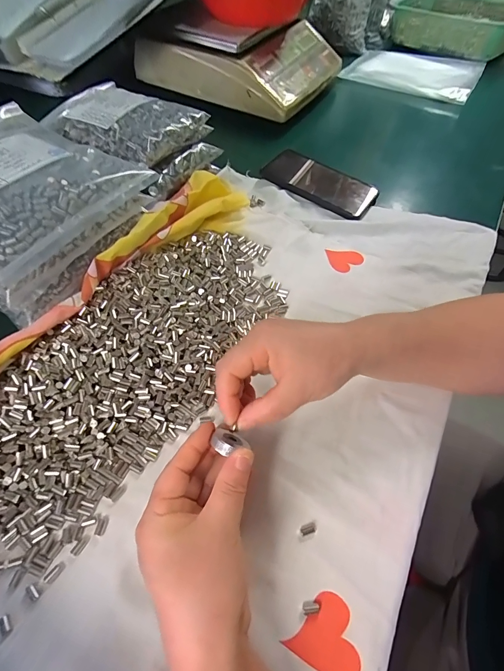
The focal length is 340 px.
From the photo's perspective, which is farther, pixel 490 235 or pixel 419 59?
pixel 419 59

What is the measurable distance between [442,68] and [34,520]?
1.003 metres

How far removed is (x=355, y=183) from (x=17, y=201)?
41.4cm

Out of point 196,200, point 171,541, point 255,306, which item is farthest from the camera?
point 196,200

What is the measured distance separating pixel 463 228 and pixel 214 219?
33.3 cm

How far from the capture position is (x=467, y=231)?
0.446 m

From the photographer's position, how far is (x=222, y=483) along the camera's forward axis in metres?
0.210

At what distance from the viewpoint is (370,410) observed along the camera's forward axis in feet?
1.011

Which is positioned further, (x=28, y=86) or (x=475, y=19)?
(x=475, y=19)

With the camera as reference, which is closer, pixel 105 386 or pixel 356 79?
pixel 105 386

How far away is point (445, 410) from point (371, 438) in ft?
0.252

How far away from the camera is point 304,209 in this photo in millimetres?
472

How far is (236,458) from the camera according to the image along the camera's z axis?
21.8cm

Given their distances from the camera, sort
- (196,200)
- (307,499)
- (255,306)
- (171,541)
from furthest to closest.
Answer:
(196,200)
(255,306)
(307,499)
(171,541)

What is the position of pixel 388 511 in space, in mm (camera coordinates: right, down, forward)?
(107, 138, 263)

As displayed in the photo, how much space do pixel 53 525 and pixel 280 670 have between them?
0.606 ft

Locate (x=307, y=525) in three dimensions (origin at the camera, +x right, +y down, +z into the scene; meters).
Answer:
(0.042, 0.145, 0.255)

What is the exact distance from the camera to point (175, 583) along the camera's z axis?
0.180 m

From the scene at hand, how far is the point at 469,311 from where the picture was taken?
293 millimetres

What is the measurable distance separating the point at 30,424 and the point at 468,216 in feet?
1.849

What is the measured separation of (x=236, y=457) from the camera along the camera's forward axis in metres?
0.218

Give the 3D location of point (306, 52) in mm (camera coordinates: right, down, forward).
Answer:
(101, -530, 628)

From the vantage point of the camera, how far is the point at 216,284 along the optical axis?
377 millimetres
